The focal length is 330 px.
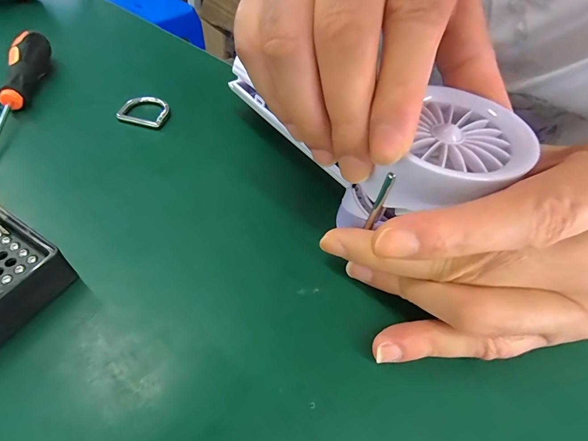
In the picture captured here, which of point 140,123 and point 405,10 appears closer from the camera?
point 405,10

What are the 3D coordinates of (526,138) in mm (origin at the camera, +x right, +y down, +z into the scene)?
(89, -32, 142)

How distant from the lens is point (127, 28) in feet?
1.044

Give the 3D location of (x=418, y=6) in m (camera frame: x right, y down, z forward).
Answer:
(0.039, -0.069, 0.113)

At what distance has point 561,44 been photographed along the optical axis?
19.5cm

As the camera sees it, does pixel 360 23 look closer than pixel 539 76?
Yes

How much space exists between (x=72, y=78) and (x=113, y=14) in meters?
0.137

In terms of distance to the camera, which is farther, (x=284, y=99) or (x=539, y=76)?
(x=539, y=76)

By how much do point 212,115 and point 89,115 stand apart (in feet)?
0.292

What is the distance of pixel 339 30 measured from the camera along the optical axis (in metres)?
0.109

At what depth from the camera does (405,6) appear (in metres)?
0.114

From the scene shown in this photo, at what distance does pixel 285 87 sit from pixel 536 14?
0.515 feet

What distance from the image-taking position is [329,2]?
0.109 metres

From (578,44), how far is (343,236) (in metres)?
0.161

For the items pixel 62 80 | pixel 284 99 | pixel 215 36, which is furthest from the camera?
pixel 215 36

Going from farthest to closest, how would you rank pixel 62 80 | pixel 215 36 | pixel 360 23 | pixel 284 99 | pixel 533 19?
pixel 215 36 → pixel 62 80 → pixel 533 19 → pixel 284 99 → pixel 360 23

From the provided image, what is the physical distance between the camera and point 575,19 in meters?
0.186

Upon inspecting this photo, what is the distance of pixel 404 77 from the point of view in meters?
0.118

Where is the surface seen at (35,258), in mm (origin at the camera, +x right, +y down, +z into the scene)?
(-115, 17, 134)

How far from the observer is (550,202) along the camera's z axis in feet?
0.361

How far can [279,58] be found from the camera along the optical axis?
120mm

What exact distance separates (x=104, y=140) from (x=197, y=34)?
3.275 ft

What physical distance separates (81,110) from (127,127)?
4.2cm
